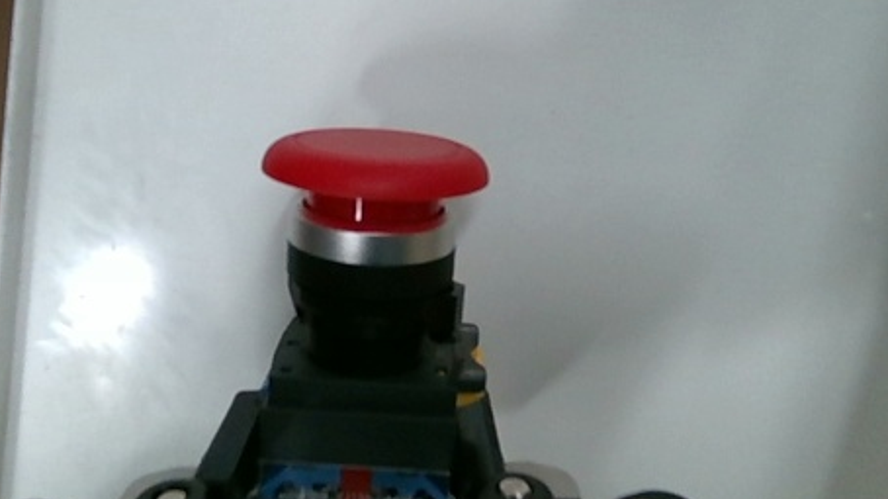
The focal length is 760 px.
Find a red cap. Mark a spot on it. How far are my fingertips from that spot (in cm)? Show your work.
Where the fingertips would meet: at (361, 429), depth ~ 16.4 cm
Red cap: at (370, 179), depth ~ 12.1 cm
Ahead = object depth - fingertip depth = 12.1 - 16.4 = -4.3 cm
Right of the fingertips ~ 0.4 cm
Down from the fingertips ~ -5.6 cm
Distance = sqrt(ahead**2 + right**2 + down**2) = sqrt((-4.3)**2 + 0.4**2 + (-5.6)**2) = 7.1 cm
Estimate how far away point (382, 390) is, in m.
0.125
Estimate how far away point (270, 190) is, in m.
0.169
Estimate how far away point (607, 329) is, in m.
0.175
